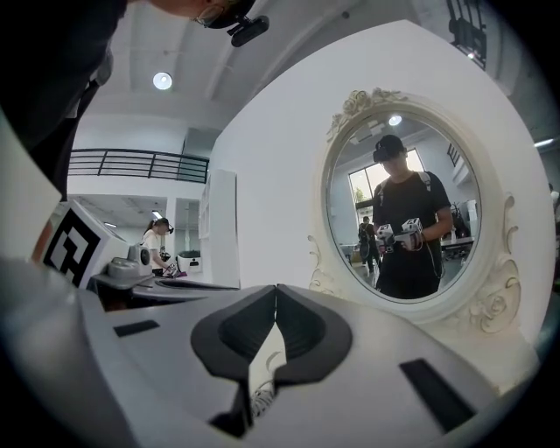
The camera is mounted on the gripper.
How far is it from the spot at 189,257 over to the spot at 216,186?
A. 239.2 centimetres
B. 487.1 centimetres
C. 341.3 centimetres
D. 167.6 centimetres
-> D
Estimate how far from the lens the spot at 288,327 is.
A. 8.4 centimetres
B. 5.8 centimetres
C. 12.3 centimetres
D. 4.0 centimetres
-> A
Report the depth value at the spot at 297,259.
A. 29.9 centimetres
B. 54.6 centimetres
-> B
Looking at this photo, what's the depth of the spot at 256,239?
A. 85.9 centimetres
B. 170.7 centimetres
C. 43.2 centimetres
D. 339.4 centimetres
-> A
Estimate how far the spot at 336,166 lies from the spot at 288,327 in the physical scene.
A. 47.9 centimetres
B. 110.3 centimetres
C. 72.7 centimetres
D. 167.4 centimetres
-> A
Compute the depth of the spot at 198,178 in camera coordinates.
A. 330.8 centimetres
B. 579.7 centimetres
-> A
